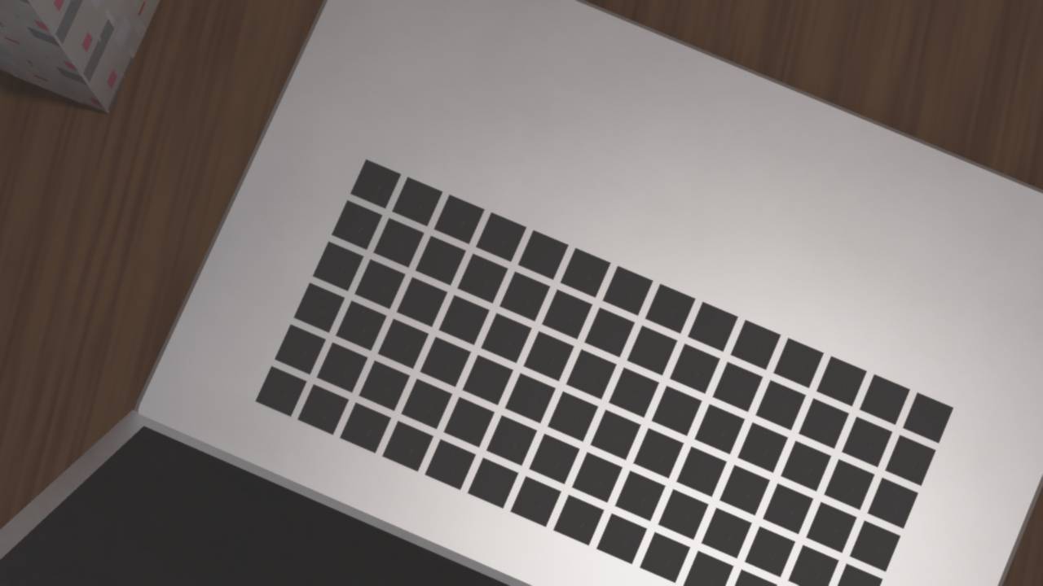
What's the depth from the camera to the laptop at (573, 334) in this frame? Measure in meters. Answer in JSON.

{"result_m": 1.090}

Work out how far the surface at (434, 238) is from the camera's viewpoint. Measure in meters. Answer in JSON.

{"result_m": 1.099}

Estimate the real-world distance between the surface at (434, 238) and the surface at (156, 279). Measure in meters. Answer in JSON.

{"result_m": 0.119}

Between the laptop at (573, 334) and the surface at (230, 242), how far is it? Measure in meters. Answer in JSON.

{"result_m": 0.147}

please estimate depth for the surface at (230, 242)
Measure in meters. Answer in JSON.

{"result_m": 1.101}

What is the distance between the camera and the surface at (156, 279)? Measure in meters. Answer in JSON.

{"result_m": 1.111}

